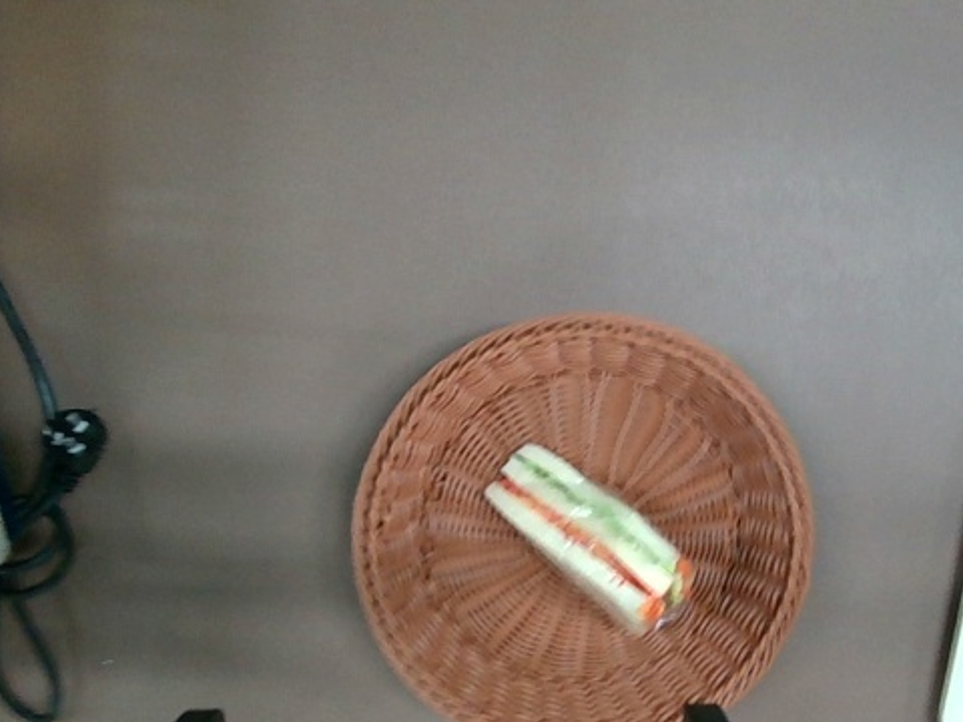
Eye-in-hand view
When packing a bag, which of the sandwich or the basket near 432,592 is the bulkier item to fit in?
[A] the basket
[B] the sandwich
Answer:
A
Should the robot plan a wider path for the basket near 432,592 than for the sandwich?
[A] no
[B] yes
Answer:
B
